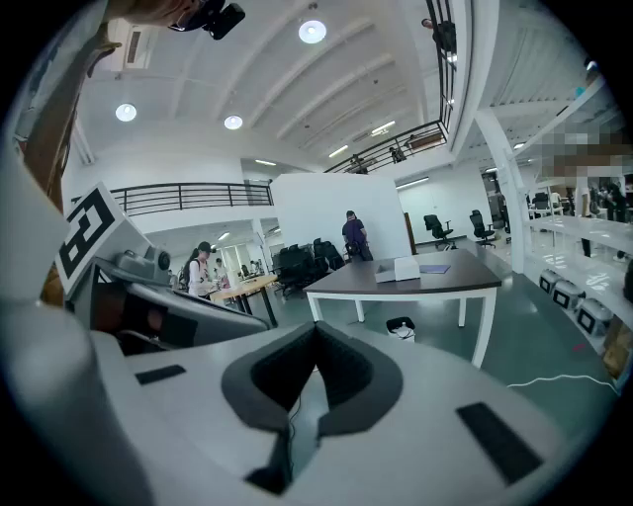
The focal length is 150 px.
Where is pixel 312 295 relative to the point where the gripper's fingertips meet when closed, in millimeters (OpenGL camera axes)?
(-29, -301, -1042)

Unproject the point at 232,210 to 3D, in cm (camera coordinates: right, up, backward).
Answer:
(-265.7, 130.3, -432.5)

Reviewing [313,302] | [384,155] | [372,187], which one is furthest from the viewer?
[384,155]

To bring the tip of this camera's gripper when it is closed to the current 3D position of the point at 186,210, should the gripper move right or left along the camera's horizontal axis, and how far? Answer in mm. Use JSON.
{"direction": "left", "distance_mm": 3651}

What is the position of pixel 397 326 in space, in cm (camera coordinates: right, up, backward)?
(73.5, -69.3, -118.9)

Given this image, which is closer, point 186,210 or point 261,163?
point 186,210

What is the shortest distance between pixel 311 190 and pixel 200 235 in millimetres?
4026

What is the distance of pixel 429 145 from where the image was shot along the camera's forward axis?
11.048ft

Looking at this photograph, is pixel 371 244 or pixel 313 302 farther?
pixel 371 244

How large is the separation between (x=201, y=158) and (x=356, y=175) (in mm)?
4928

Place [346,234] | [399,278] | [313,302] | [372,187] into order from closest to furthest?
[399,278] → [313,302] → [346,234] → [372,187]

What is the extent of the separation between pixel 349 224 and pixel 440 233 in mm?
3590

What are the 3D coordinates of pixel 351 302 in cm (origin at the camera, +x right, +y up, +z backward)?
(58.4, -86.9, -239.3)

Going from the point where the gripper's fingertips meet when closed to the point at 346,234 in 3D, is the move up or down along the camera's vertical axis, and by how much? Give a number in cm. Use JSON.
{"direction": "up", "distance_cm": 35.5}

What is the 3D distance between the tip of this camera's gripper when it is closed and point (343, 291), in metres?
0.885

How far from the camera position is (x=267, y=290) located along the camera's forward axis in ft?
15.127

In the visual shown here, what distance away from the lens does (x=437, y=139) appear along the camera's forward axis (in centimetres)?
313.9

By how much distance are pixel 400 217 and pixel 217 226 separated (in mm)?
5218

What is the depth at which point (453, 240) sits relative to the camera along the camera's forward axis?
3.969m

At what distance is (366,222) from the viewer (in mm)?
3479

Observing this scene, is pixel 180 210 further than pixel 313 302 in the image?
Yes

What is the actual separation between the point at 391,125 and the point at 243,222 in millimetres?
7416

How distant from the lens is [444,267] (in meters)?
0.783

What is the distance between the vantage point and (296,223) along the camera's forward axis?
4.758 m

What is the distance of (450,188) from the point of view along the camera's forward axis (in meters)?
3.811

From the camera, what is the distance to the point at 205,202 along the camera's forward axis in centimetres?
380.0

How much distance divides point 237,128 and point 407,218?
703.9cm
